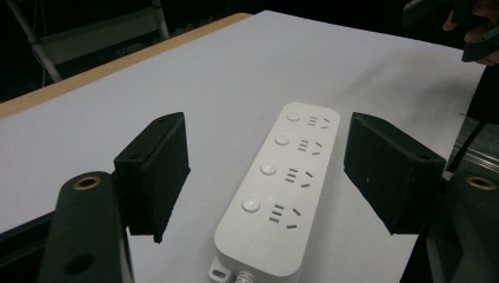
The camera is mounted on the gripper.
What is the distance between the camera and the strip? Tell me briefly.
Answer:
That's 22.9cm.
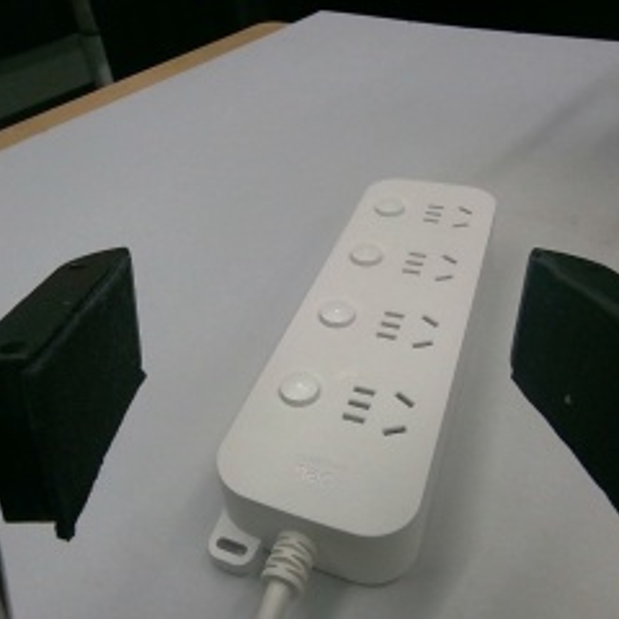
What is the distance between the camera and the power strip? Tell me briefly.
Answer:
That's 20.7cm.
